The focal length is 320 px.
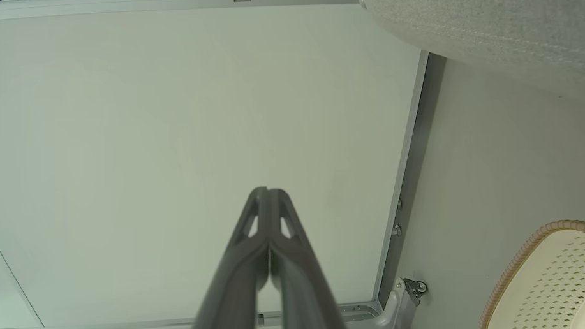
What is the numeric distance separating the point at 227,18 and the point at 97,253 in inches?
29.76

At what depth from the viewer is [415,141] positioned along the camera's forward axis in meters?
0.937

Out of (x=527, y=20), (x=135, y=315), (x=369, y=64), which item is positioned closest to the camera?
(x=527, y=20)

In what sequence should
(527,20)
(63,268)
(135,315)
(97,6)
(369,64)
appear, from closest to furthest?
1. (527,20)
2. (97,6)
3. (369,64)
4. (63,268)
5. (135,315)

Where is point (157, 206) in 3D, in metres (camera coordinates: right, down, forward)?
(-0.373, 0.116, 0.830)

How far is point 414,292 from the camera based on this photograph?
2.997ft

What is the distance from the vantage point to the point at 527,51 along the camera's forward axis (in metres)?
0.207

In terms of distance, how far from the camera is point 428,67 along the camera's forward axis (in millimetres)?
845

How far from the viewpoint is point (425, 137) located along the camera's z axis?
907 millimetres

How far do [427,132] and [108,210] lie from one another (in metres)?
0.906

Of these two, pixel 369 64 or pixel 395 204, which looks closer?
pixel 369 64

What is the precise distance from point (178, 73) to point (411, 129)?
1.948 ft

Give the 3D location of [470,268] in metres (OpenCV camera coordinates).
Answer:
(0.409, 0.240, 0.754)

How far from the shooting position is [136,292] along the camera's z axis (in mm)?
955

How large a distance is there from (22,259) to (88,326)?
33.9 centimetres

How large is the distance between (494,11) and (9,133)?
0.934 meters

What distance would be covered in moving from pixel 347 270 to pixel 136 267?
67.6 centimetres

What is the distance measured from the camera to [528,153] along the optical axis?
1.946ft

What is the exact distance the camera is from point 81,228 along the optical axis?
2.687ft

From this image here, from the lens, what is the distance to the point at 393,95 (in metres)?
0.798

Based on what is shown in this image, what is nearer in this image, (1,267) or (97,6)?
(97,6)

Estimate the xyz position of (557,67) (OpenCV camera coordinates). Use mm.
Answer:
(153, -56, 192)
